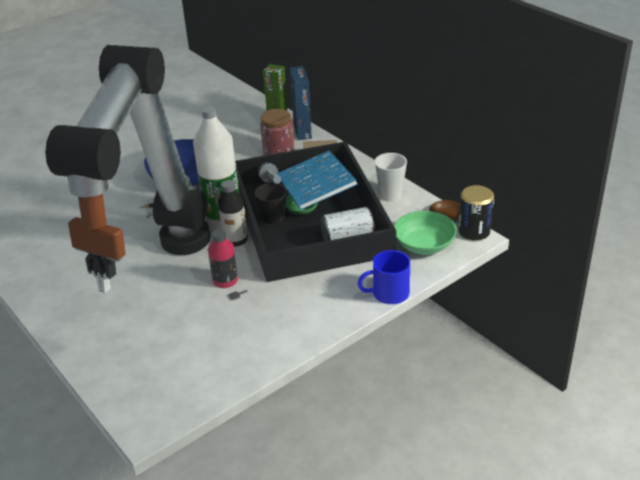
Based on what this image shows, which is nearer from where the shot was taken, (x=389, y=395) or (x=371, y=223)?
(x=371, y=223)

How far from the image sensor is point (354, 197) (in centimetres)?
214.3

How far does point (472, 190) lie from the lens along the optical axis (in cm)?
195.8

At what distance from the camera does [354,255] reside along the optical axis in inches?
75.69

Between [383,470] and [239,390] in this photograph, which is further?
[383,470]

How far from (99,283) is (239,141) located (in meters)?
0.858

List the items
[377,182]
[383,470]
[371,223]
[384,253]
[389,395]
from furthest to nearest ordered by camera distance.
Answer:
[389,395] > [383,470] > [377,182] > [371,223] > [384,253]

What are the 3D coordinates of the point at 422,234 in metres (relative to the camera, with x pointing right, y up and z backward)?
(0.239, 0.013, -2.009)

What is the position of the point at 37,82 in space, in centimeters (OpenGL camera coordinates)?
(-89.3, 49.8, -272.7)

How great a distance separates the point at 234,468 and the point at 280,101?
1.026m

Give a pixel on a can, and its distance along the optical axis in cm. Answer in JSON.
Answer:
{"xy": [475, 213], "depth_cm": 193.6}

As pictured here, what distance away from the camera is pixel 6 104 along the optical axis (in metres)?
2.619

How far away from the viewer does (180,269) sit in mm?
1952

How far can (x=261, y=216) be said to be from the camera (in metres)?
2.096

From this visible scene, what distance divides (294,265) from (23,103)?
3.963ft

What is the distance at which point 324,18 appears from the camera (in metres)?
2.756

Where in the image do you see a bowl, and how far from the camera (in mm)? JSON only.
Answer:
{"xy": [446, 208], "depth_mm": 2087}

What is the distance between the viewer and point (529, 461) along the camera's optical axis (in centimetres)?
239.3

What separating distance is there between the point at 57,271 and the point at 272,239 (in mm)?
496
